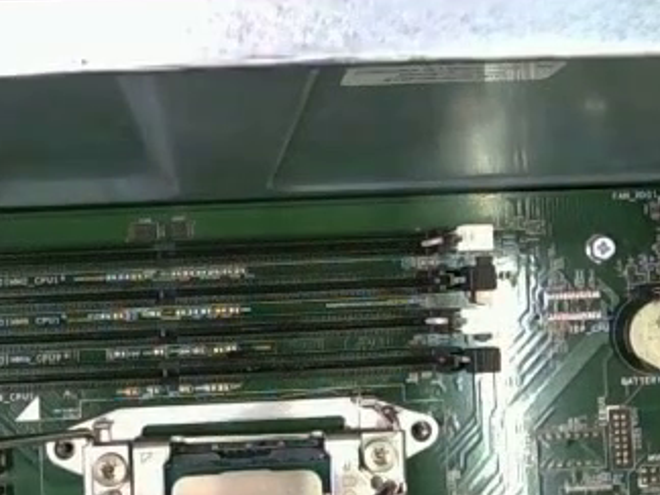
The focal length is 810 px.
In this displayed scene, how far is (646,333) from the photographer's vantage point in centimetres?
22.3

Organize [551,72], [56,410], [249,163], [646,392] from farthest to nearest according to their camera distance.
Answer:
[646,392] → [56,410] → [249,163] → [551,72]

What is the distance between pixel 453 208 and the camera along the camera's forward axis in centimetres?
22.3

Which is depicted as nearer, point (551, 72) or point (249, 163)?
point (551, 72)

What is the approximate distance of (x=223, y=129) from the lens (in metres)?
0.137

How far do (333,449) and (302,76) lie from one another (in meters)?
0.122

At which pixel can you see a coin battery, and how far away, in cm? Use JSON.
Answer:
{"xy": [652, 328], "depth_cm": 22.3}

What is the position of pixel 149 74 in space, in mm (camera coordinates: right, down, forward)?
(-16, -15, 70)

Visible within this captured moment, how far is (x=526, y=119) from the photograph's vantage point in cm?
14.8

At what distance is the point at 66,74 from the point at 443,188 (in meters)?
0.163

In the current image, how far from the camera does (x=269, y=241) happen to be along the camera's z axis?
0.700ft

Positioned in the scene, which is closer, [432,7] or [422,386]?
[432,7]

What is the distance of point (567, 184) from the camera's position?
0.222 metres

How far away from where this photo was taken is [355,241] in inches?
8.52

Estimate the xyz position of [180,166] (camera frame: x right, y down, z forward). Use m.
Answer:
(-0.031, -0.017, 0.167)

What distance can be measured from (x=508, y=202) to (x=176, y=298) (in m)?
0.093

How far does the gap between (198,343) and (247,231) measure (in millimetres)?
32

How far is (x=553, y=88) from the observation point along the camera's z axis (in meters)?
0.128
